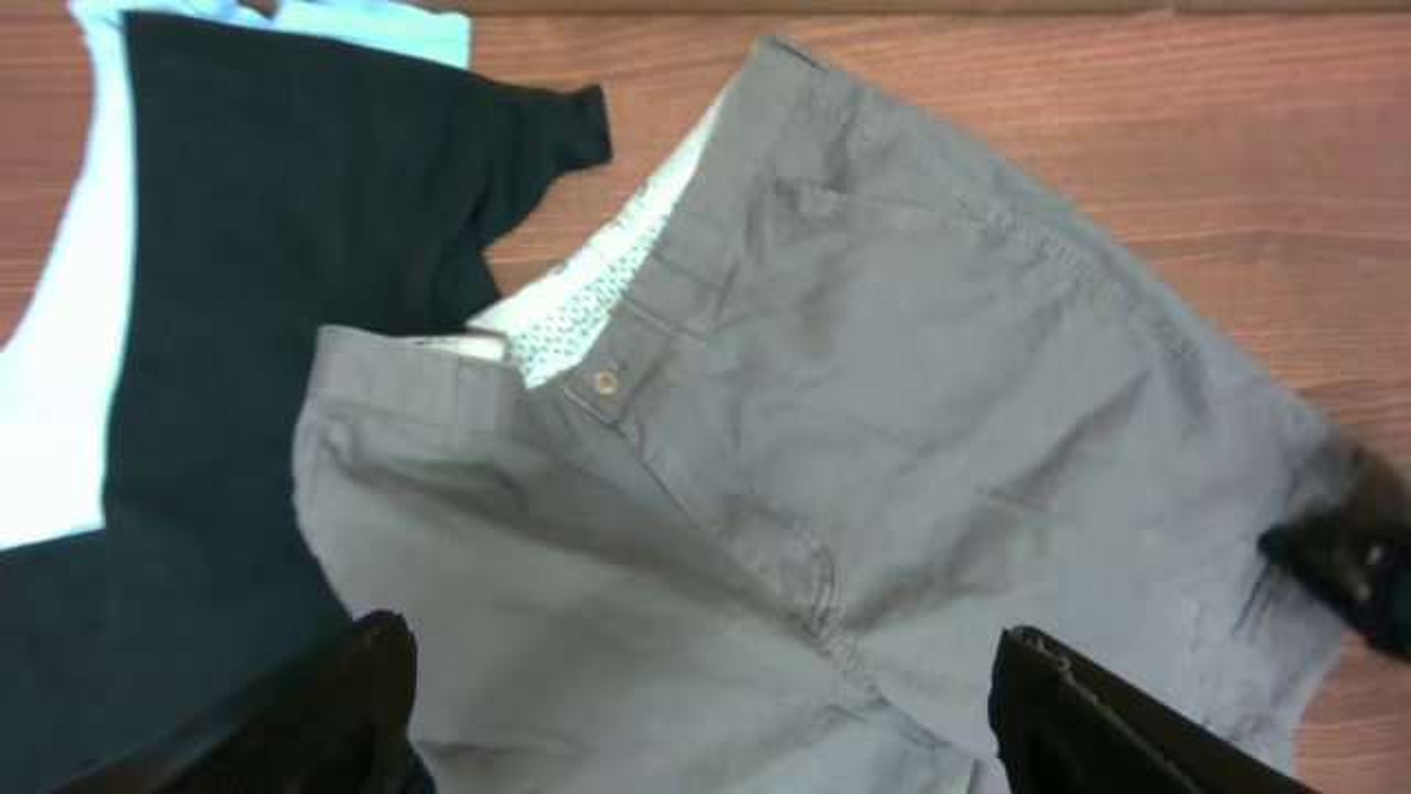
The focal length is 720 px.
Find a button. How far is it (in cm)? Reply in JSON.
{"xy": [605, 382], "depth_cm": 44.0}
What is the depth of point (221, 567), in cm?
37.9
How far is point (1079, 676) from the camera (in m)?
0.076
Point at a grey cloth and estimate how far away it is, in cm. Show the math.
Position in the image: (905, 437)
Opposite edges: (305, 412), (1321, 418)
Span in pixels = sqrt((1321 - 305)^2 + (418 - 412)^2) = 1016 px
Actual span ≈ 61.0 cm
Distance from the camera = focal length * actual span / span in pixels = 720 * 61.0 / 1016 = 43.2 cm
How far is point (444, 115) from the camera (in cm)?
43.4
